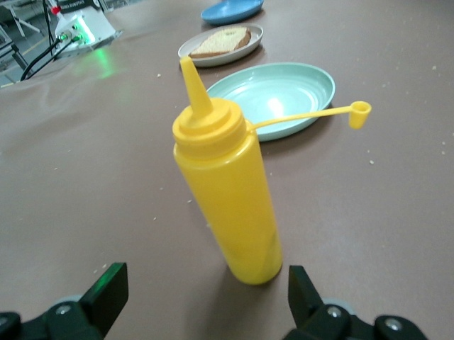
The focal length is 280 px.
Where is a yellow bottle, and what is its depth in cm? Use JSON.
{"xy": [216, 150], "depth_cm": 13.4}
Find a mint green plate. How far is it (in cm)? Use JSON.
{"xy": [270, 91], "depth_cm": 43.8}
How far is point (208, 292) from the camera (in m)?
0.229
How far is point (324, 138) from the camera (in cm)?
33.6
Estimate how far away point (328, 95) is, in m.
0.370
